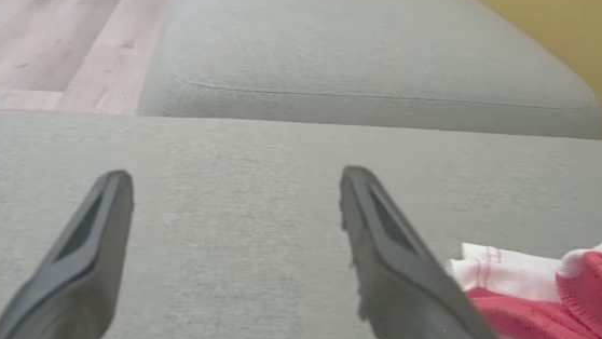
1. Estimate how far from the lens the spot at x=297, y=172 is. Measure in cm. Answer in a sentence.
The distance from the camera to the spot at x=297, y=172 is 36.6 centimeters.
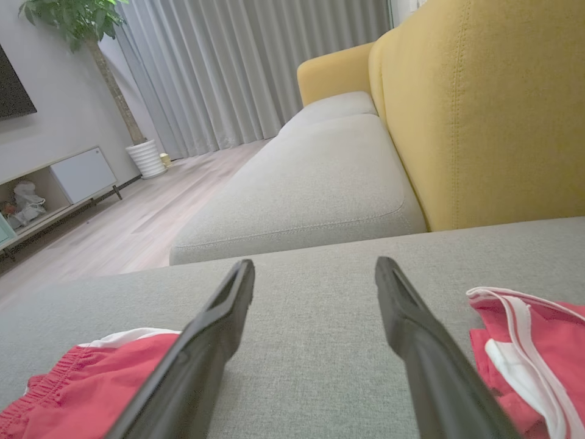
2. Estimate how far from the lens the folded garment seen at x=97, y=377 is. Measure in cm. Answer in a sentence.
The distance from the camera to the folded garment seen at x=97, y=377 is 21.7 centimeters.
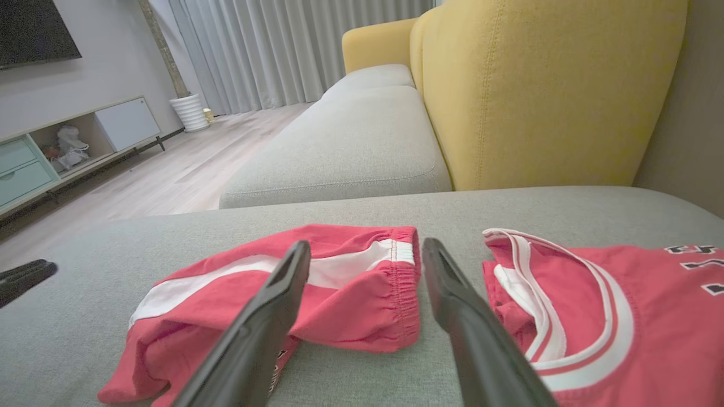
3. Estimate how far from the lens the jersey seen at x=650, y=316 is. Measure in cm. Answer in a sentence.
The distance from the camera to the jersey seen at x=650, y=316 is 17.9 centimeters.
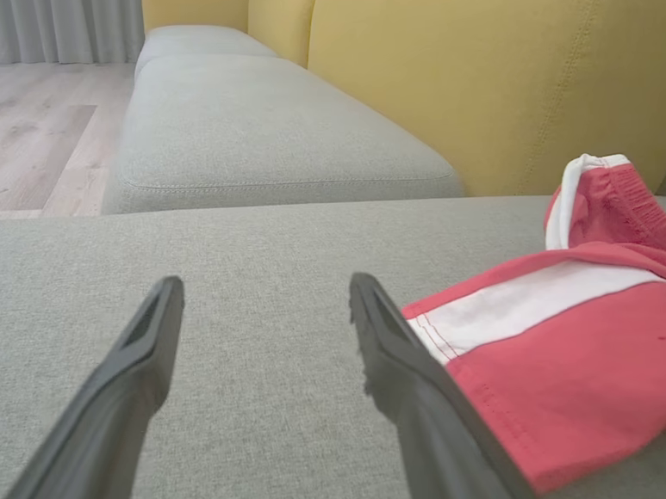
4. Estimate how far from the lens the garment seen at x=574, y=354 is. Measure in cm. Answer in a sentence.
The distance from the camera to the garment seen at x=574, y=354 is 21.4 centimeters.
